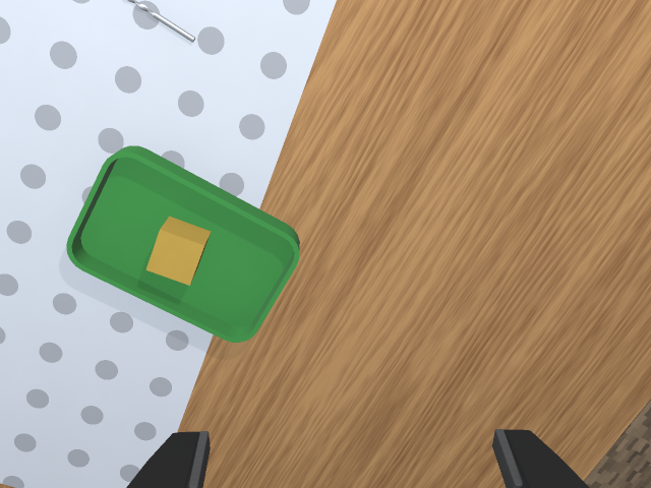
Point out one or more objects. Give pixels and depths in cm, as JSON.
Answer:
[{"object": "tray", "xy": [228, 261], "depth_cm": 44.3}, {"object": "cube", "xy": [178, 250], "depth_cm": 40.8}]

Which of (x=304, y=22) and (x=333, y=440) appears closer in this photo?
(x=304, y=22)

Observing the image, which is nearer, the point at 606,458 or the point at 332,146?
the point at 332,146

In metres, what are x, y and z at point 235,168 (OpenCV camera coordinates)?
(-0.060, -0.050, 0.425)

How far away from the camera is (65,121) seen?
0.412 metres

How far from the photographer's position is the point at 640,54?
16.13 inches

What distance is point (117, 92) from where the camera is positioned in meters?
0.407

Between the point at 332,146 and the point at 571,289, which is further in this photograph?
the point at 571,289

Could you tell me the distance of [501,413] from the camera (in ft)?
1.622

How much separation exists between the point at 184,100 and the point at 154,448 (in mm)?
268

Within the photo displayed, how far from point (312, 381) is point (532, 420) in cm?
17.5

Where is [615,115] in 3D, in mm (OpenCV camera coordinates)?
(192, -85, 422)

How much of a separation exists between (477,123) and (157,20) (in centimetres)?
21.4

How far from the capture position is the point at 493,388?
19.18 inches

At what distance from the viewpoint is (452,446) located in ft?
1.651

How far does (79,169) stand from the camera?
1.387ft

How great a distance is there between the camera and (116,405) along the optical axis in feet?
1.579

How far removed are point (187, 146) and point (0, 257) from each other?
15.4 cm
